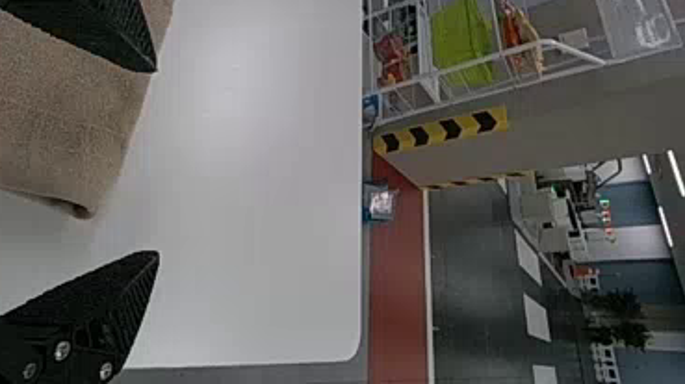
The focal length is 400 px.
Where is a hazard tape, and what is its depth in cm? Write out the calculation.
Position in the image: (485, 121)
Edges: (374, 145), (506, 117)
Apparent span = sqrt((506 - 374)^2 + (145 - 117)^2) = 135 px
True span: about 79.3 cm
Depth = focal length * true span / apparent span = 400 * 79.3 / 135 = 235.0 cm
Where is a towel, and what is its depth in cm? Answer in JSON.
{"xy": [58, 101], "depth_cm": 29.0}
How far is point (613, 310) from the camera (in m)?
9.758
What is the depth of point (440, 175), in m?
2.850
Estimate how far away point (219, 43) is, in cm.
44.4
